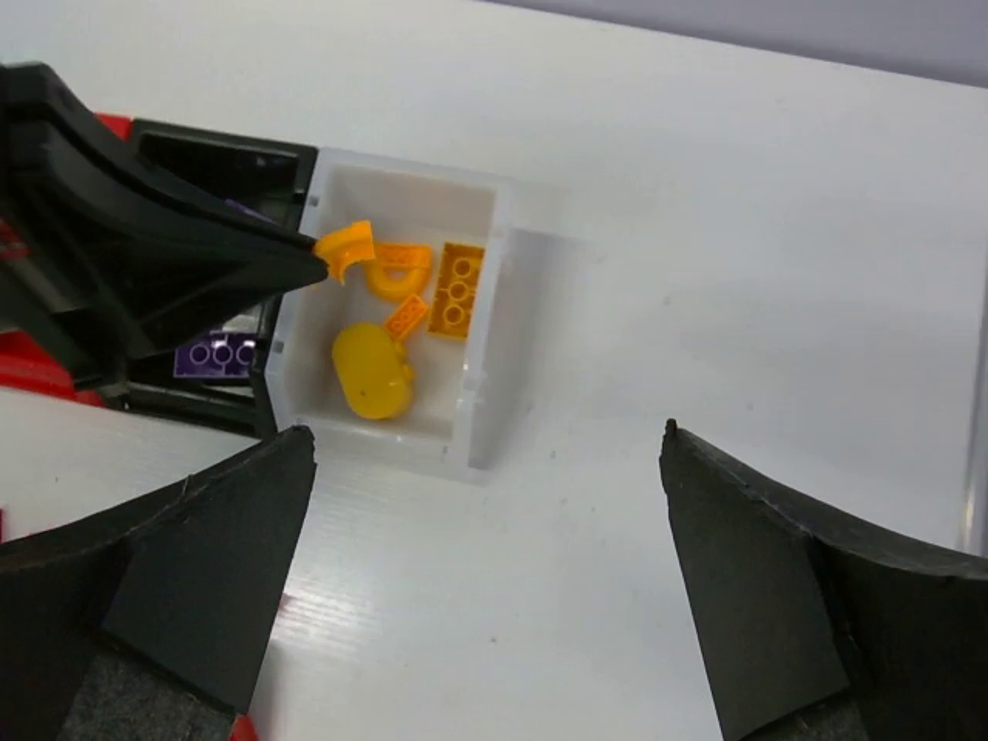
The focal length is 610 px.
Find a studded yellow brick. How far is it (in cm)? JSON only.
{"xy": [459, 289], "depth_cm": 40.9}
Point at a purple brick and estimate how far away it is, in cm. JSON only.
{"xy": [216, 355], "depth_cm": 40.2}
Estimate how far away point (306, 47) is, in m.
0.46
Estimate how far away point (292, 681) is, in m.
0.39
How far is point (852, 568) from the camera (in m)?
0.07
